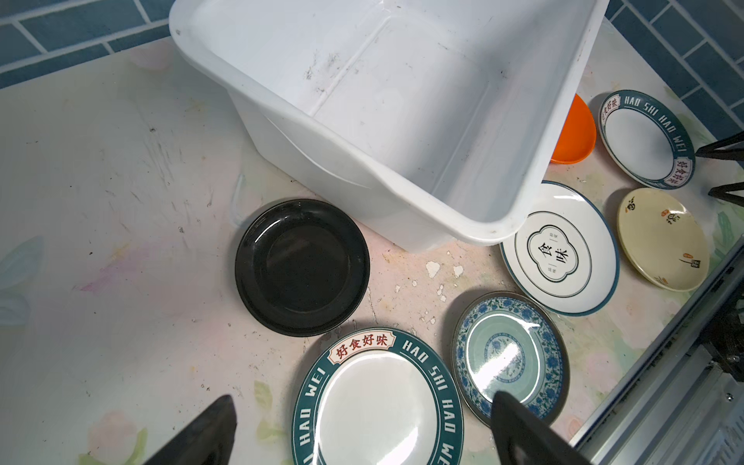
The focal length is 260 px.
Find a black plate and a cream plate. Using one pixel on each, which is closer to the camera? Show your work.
Black plate: at (303, 254), depth ≈ 30.7 cm
Cream plate: at (662, 238), depth ≈ 40.4 cm
Compare the depths: 30.7 < 40.4
Answer: black plate
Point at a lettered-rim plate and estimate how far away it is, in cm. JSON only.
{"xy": [396, 341], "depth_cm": 29.5}
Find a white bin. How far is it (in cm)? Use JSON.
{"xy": [404, 104], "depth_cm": 38.9}
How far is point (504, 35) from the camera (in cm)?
41.0
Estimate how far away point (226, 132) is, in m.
0.34
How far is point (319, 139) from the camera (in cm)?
19.9
